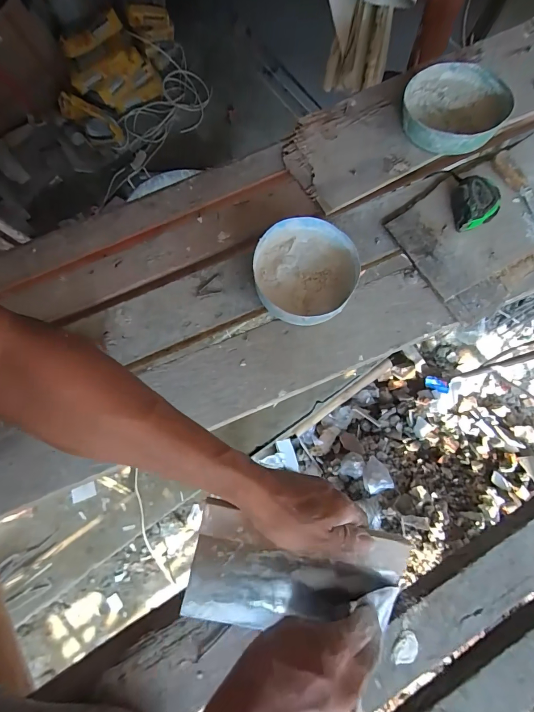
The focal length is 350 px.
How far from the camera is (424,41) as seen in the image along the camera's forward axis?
114.8 cm

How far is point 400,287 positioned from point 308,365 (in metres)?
0.204

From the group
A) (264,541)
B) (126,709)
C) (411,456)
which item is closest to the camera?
(264,541)

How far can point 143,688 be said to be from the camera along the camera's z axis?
0.421m

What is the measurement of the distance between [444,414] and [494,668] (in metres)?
2.122

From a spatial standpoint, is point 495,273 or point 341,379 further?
point 341,379

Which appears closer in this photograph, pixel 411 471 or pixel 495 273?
pixel 495 273

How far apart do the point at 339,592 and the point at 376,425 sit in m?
2.224

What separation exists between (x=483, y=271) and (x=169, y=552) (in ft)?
8.254

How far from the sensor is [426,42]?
3.770 feet

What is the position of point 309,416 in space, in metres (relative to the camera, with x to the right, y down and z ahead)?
(0.294, 0.420, 2.427)

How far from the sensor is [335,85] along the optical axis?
4.262 feet

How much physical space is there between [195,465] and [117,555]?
2585 millimetres

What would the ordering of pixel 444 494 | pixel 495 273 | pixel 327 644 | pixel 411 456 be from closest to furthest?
pixel 327 644 < pixel 495 273 < pixel 444 494 < pixel 411 456

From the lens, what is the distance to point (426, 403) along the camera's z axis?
2.434 meters

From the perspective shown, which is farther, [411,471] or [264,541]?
[411,471]

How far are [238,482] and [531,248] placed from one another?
631 millimetres

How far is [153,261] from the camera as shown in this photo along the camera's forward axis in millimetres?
596

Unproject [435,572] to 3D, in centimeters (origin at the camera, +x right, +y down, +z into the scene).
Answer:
(24.5, 31.5, 51.2)

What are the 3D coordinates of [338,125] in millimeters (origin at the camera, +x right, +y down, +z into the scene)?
(133, -430, 658)

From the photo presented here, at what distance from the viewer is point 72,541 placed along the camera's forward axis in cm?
219.2

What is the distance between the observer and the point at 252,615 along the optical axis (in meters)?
0.335

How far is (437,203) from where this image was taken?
608 mm
